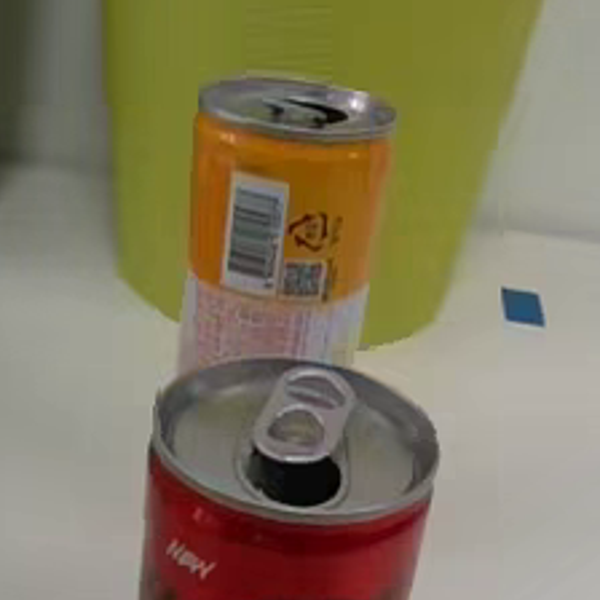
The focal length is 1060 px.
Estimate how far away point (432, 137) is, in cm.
40.9
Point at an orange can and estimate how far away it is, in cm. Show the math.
Location: (282, 199)
Edge pixels: (191, 221), (375, 235)
Apparent size = √((375 - 191)² + (235 - 221)²) = 185 px
Actual size ≈ 4.8 cm
Depth = focal length × actual size / apparent size = 1060 × 4.8 / 185 = 27.5 cm
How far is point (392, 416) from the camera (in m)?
0.198
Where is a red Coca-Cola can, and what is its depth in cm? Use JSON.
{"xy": [282, 545], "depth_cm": 17.2}
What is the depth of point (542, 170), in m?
0.573
